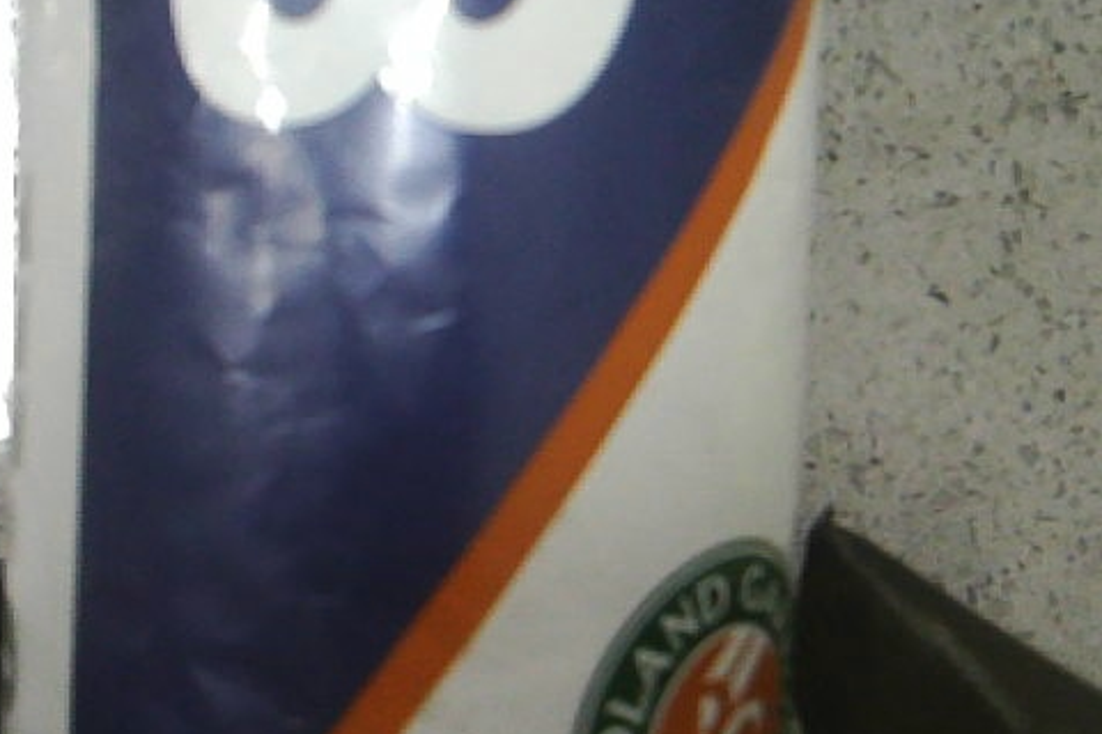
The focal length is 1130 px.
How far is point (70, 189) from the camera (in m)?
0.072
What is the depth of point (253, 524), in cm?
6.9
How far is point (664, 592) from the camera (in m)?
0.075
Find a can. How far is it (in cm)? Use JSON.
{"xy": [418, 90], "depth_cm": 6.8}
